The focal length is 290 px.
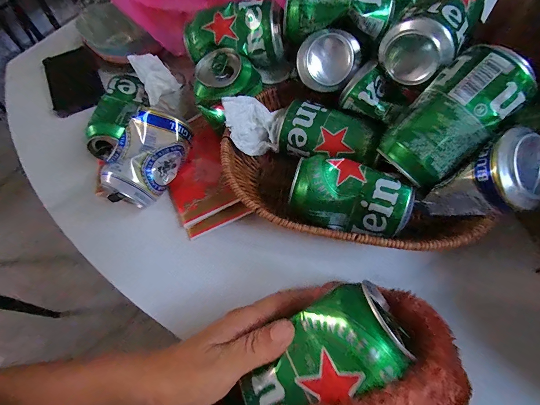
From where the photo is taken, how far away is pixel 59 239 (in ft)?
3.77

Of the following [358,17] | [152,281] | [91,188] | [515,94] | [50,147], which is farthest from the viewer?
[50,147]

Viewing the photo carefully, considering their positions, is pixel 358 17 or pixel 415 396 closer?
pixel 415 396

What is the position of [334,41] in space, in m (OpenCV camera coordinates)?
(0.062, -0.156, 0.283)

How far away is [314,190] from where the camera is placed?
271 millimetres

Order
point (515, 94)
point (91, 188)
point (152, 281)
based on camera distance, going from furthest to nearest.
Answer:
point (91, 188), point (152, 281), point (515, 94)

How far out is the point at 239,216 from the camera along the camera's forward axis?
32.5 cm

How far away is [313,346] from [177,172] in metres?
0.24

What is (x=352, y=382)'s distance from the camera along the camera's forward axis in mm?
164

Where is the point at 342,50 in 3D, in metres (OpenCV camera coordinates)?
(0.072, -0.149, 0.288)

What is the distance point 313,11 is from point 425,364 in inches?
12.11

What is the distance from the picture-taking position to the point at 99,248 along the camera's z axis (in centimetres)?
34.5

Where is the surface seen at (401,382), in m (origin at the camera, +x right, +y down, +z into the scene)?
(0.071, 0.098, 0.159)

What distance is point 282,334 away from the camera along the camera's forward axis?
0.605 feet

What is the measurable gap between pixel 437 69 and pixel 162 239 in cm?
32.1

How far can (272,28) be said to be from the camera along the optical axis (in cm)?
30.8

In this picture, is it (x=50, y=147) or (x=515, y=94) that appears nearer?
(x=515, y=94)

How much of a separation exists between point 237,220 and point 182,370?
0.542 ft

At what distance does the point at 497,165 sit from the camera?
219mm

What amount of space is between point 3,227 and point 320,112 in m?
1.44

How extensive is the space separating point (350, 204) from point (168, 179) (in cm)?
20.5

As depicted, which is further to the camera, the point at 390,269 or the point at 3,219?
the point at 3,219

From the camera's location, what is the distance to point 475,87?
0.22m
